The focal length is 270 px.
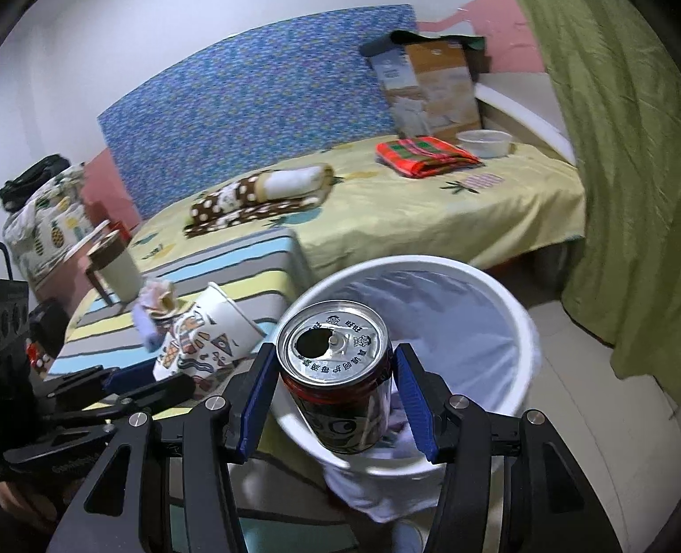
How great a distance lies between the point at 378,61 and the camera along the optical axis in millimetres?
1001

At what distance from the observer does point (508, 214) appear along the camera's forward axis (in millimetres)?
569

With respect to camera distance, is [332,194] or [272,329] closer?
[272,329]

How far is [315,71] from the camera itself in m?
1.13

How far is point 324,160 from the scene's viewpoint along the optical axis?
1196mm

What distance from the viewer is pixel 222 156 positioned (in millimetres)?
1305

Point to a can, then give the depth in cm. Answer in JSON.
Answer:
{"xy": [340, 374], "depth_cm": 10.3}

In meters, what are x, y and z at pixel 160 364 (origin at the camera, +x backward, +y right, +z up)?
(-0.148, -0.121, -0.059)

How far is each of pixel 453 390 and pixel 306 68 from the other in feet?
4.93

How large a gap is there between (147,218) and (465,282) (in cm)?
179.2

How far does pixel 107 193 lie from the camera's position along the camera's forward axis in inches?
47.98

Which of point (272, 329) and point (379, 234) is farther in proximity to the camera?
point (379, 234)

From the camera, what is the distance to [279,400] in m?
0.20

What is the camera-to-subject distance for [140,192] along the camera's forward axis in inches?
50.96

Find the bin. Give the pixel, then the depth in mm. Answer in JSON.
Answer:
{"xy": [508, 299], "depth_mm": 225}

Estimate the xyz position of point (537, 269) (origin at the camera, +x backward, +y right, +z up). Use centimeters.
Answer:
(-82.6, 73.8, 3.0)

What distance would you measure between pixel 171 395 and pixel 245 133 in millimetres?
1465

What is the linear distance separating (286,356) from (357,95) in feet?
4.95

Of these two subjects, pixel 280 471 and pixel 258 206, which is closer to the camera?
pixel 280 471
